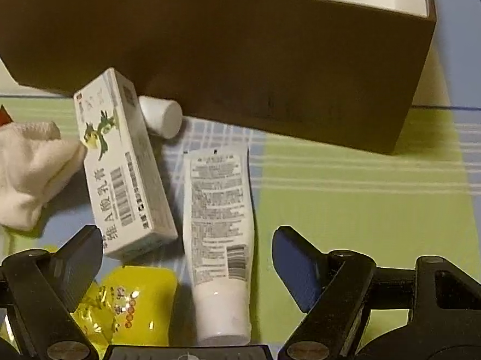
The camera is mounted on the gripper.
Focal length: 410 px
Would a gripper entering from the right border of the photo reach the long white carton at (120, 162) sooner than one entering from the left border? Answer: no
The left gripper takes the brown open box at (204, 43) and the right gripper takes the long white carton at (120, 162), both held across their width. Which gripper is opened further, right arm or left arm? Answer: left arm
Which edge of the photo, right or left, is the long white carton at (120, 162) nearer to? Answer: left
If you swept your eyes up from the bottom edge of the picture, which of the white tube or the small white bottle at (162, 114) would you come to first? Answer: the white tube
